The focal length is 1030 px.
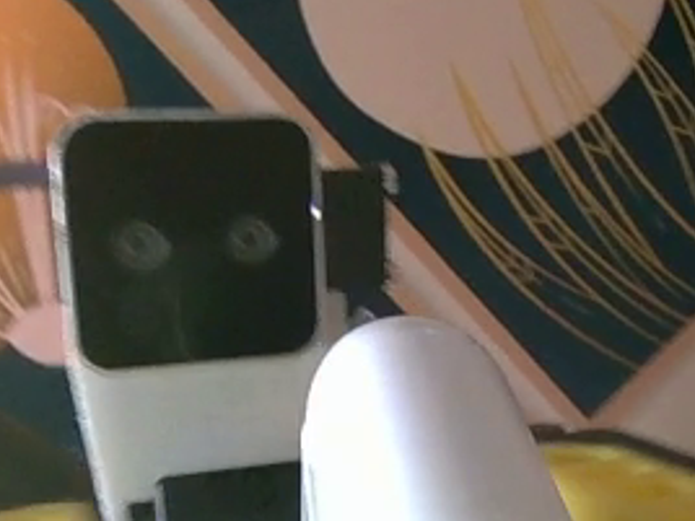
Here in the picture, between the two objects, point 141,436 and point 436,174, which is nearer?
point 141,436

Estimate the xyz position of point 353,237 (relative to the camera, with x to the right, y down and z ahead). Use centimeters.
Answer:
(0.1, -0.4, 19.0)

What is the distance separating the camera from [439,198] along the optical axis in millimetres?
692

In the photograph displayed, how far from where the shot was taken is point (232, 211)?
0.173 m

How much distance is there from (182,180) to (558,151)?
1.836ft

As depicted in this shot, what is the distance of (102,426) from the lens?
173 millimetres

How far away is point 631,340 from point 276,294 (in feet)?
1.908

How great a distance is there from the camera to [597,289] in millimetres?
709

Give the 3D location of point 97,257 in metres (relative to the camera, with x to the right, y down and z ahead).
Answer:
(-0.039, 0.000, 0.167)

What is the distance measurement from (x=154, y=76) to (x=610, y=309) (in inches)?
13.41

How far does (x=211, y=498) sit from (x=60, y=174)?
0.057m

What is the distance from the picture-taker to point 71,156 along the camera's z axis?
0.165 m

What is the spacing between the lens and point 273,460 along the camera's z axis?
18.1cm

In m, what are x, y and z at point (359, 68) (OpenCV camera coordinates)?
(0.009, -0.122, 0.680)

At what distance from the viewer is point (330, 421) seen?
91mm

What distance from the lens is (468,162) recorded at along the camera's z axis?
693 millimetres

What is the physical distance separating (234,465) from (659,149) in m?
0.591

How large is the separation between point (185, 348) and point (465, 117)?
540 millimetres

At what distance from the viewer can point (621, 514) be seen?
0.124m
